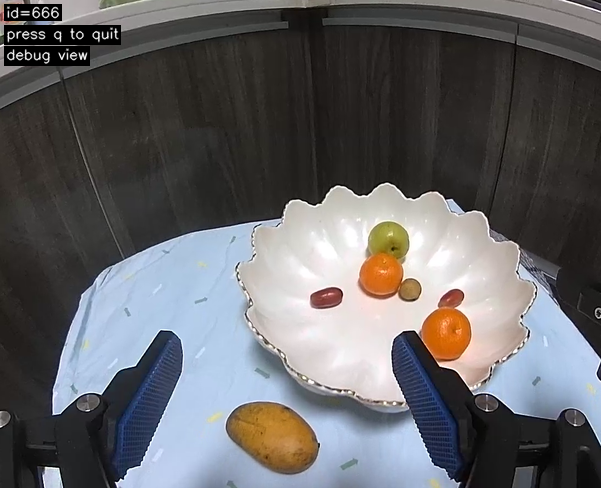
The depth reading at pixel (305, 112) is 64.0 cm.
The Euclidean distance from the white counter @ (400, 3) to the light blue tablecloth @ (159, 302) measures 52.4 cm.
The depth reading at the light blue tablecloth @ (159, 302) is 35.9 cm.
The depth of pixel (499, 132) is 40.6 cm.
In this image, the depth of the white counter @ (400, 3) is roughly 38.6 cm.
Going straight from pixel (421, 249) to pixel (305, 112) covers 39.4 cm.
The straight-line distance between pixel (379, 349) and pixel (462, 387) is 22.4 cm.
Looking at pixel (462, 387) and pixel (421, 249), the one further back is pixel (421, 249).
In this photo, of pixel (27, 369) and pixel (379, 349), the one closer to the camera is pixel (379, 349).
